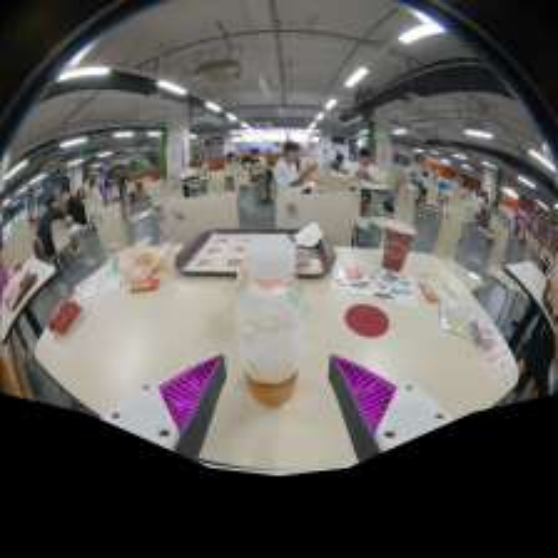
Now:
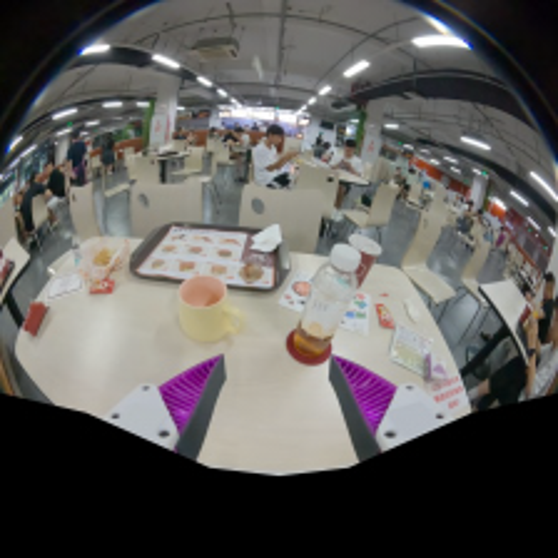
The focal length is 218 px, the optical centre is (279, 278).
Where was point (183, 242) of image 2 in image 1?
[226, 244]
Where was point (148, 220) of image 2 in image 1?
[184, 233]
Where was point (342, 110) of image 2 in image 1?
[350, 123]
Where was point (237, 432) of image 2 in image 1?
[309, 407]
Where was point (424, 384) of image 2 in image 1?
[476, 348]
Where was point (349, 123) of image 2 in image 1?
[360, 135]
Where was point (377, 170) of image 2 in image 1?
[393, 177]
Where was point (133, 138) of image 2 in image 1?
[149, 168]
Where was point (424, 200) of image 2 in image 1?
[442, 201]
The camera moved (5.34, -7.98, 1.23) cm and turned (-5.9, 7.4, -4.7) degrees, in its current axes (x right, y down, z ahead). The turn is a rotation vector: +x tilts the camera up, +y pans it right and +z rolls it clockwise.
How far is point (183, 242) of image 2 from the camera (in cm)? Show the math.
Same point in image 1: (226, 244)
Lens distortion: too large to triangulate
Depth ≈ 61.0 cm
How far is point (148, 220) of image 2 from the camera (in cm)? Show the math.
Same point in image 1: (184, 233)
Lens distortion: too large to triangulate
Depth ≈ 80.4 cm
